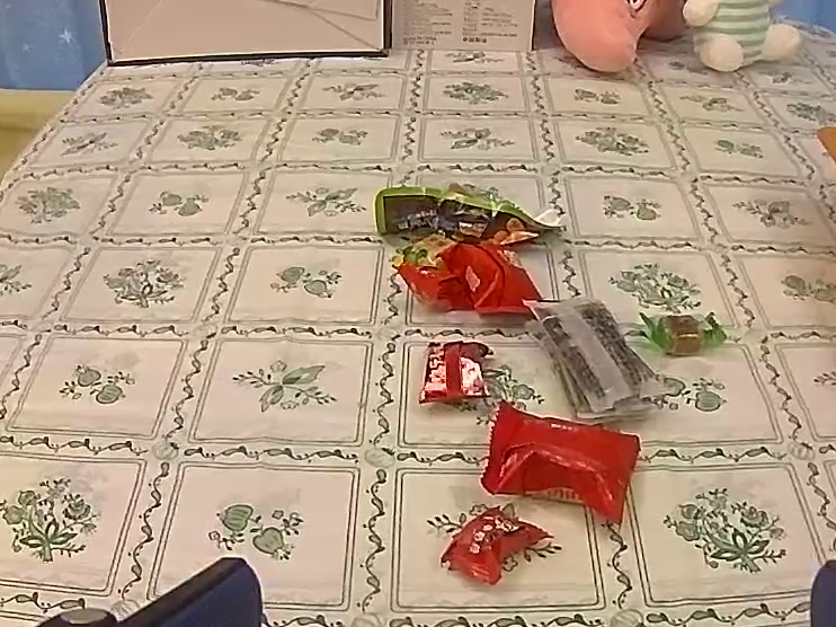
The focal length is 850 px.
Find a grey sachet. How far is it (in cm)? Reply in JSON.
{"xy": [590, 358], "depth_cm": 40.8}
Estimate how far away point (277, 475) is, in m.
0.363
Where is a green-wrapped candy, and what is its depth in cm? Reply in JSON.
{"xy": [682, 332], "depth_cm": 44.1}
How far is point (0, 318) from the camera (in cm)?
42.0
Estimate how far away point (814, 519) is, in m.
0.367
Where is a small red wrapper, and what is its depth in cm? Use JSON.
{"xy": [452, 371], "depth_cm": 40.5}
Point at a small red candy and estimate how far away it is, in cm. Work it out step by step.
Location: (496, 545)
Edge pixels: (459, 572), (519, 520)
Size in pixels = √((519 − 459)² + (572 − 520)²) = 79 px
Actual size ≈ 3.2 cm
Distance = focal length × actual size / size in pixels = 850 × 3.2 / 79 = 34.4 cm
